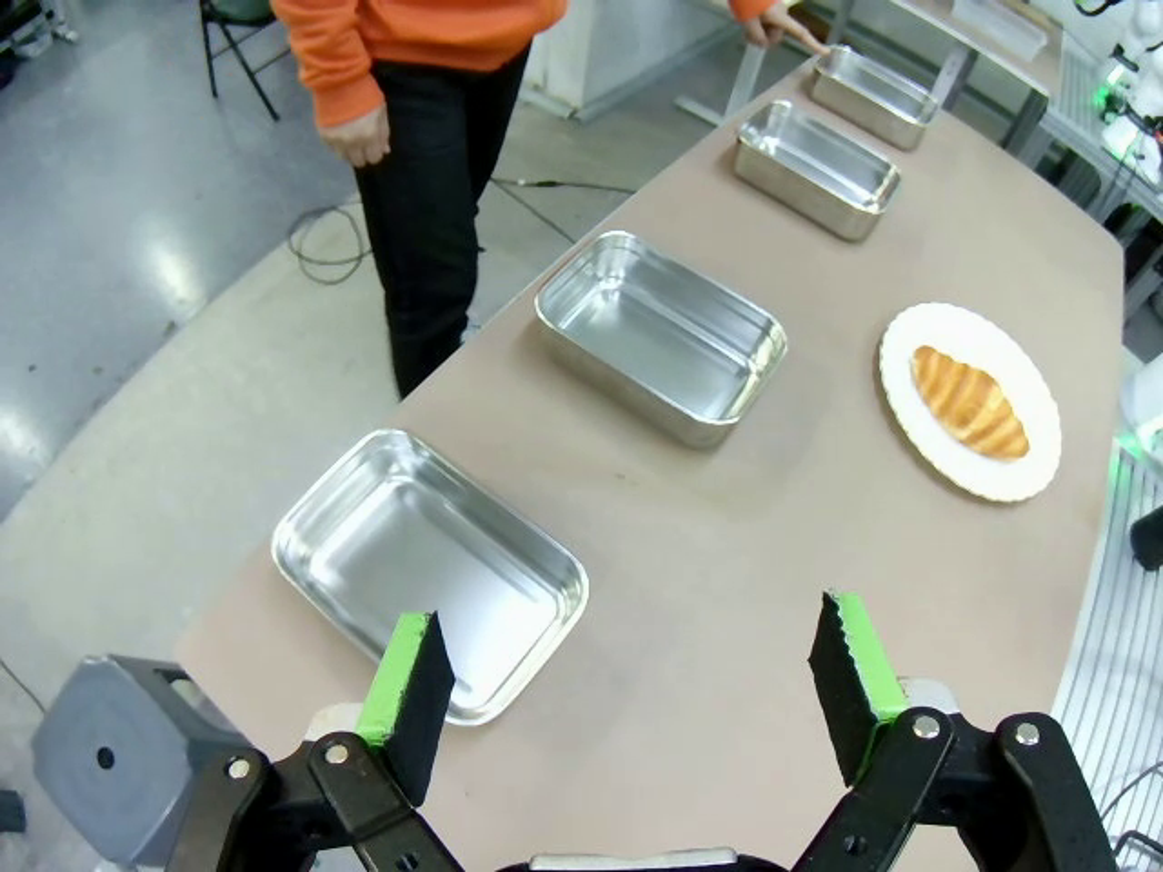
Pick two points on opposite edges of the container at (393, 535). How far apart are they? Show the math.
Actual size ≈ 13.0 cm
Opposite edges: (364, 650), (491, 498)
Apparent size = sqrt((491 - 364)^2 + (650 - 498)^2) = 198 px
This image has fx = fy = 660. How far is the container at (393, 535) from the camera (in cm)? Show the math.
Depth = focal length * actual size / apparent size = 660 * 13.0 / 198 = 43.3 cm
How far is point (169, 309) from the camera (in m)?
1.578
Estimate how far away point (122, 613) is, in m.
1.216
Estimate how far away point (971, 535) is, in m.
0.502
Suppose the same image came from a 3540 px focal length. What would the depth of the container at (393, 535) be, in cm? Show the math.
Depth = focal length * actual size / apparent size = 3540 * 13.0 / 198 = 232.4 cm
